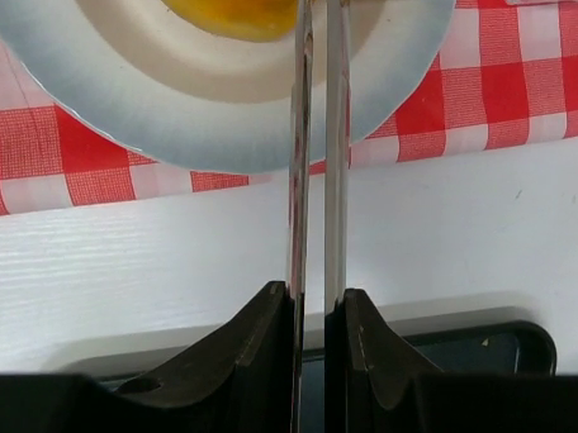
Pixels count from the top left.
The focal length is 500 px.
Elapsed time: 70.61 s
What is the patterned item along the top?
A red and white checked cloth.
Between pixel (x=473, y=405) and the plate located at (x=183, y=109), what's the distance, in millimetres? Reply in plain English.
The Euclidean distance from pixel (x=473, y=405) to the plate located at (x=183, y=109) measures 213 mm.
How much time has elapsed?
The elapsed time is 70.61 seconds.
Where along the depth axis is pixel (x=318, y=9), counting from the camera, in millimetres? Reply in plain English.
In this image, the depth of pixel (x=318, y=9) is roughly 246 mm.
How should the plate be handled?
Gently, keeping it level.
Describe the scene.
A pale dish holding something yellow-orange sits on a checked cloth at the top of a white surface. Two long, thin gripper fingers reach over it from the bottom of the view. A dark object with rounded corners is partly visible along the bottom edge.
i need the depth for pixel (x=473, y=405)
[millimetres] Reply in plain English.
The camera sees pixel (x=473, y=405) at a depth of 31 mm.
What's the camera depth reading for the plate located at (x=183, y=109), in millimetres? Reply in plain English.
The z-distance from the camera to the plate located at (x=183, y=109) is 227 mm.
